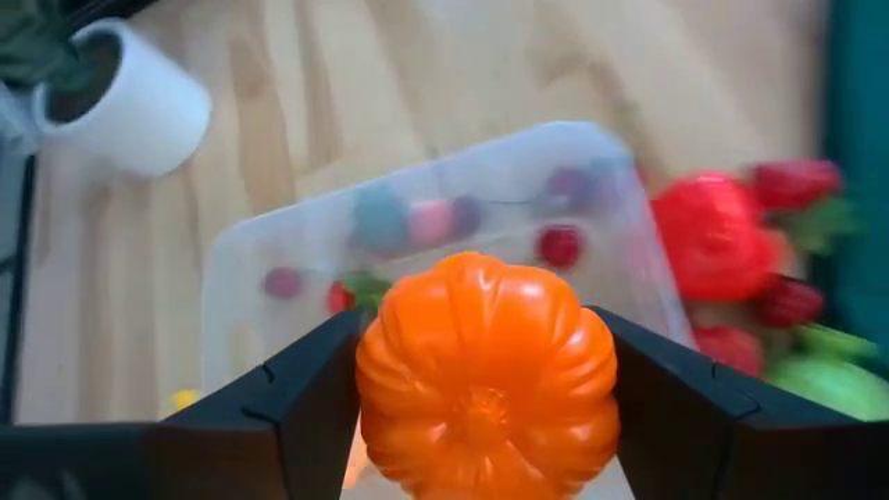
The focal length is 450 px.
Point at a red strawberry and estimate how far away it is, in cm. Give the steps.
Pixel: (792, 181)
Opposite edges: (797, 160), (797, 209)
Size in pixels = 209 - 160 = 49 px
Physical size: about 2.2 cm
Depth = focal length * physical size / size in pixels = 450 * 2.2 / 49 = 20.2 cm
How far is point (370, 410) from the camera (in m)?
0.080
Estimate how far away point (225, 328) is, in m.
0.219
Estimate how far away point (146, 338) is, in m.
0.325
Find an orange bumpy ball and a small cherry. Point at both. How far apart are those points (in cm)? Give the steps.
Orange bumpy ball: at (489, 361), depth: about 7.7 cm
Small cherry: at (560, 238), depth: about 22.4 cm
Difference across the image: about 5.6 cm
Depth difference = 22.4 - 7.7 = 14.7 cm
Total distance = sqrt(difference across the image^2 + depth difference^2) = sqrt(5.6^2 + 14.7^2) = 15.7 cm
